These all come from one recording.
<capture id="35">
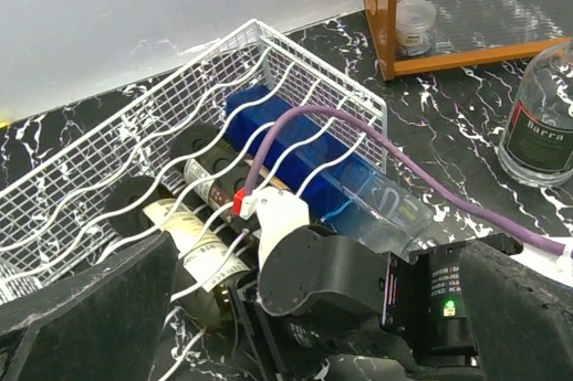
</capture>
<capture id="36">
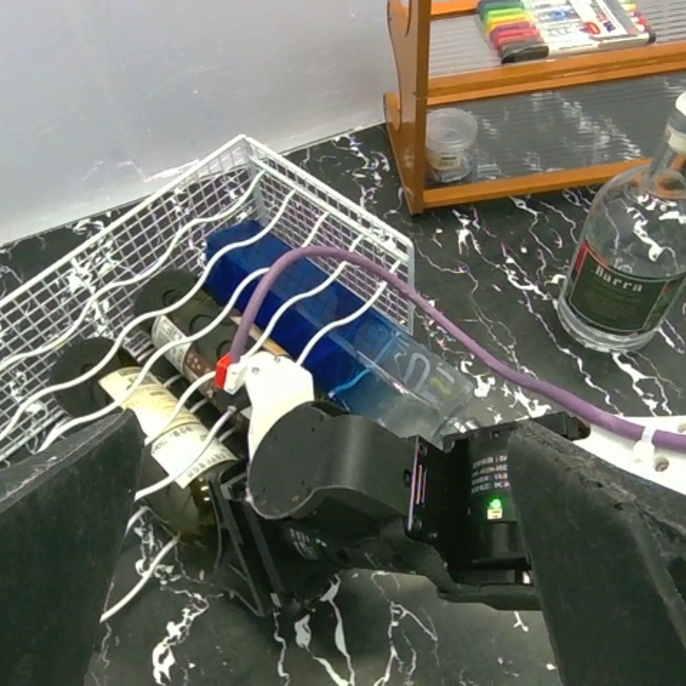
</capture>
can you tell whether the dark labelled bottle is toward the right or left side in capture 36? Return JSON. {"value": "right"}
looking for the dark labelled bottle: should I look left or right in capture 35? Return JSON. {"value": "right"}
